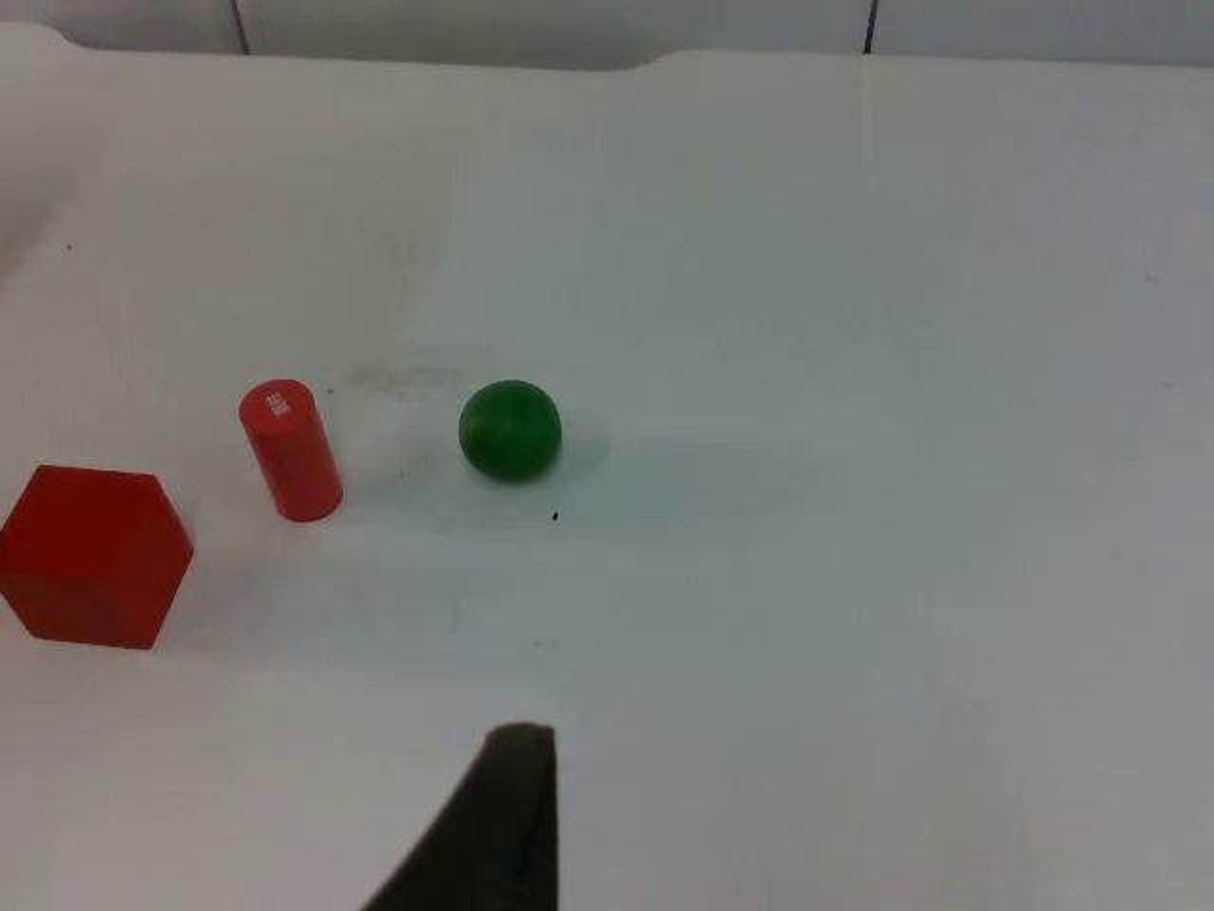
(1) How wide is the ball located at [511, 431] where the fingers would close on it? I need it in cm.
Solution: About 4.4 cm
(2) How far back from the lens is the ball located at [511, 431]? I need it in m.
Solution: About 0.486 m
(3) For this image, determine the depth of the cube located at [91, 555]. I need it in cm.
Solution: About 42.5 cm
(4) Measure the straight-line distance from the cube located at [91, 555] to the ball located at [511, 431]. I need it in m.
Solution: About 0.167 m
